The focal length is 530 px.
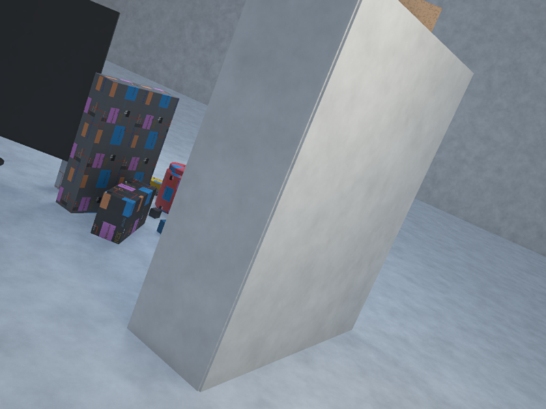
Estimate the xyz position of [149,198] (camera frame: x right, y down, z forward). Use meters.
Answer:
(-0.279, -0.013, 1.207)

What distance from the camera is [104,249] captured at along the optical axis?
1.042m

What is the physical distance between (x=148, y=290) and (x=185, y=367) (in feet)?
0.411

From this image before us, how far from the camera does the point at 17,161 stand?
1330 mm

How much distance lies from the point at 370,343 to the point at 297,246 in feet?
1.474

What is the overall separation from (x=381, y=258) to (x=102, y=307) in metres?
0.550

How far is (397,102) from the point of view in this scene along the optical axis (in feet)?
2.655

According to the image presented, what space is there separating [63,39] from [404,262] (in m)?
1.313

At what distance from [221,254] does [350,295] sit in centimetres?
40.5

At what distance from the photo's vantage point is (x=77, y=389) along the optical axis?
64.5 centimetres

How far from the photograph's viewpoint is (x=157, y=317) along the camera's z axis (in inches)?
30.64

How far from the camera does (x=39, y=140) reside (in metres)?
1.184

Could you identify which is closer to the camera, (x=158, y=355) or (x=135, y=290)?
(x=158, y=355)

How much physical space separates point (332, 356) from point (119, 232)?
0.489m

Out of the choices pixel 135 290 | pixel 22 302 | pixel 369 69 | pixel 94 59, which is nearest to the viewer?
pixel 369 69

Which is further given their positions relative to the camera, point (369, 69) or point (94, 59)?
point (94, 59)

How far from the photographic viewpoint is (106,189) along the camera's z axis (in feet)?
3.932

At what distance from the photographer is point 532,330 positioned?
170.2 cm

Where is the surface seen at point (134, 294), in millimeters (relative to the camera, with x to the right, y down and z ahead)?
(-240, 156, 920)

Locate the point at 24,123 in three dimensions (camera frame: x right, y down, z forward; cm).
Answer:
(-54.8, -17.9, 117.4)

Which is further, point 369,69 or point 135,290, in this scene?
point 135,290

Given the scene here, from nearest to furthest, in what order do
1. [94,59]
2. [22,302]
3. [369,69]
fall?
[369,69]
[22,302]
[94,59]

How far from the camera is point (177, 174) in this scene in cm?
136.9
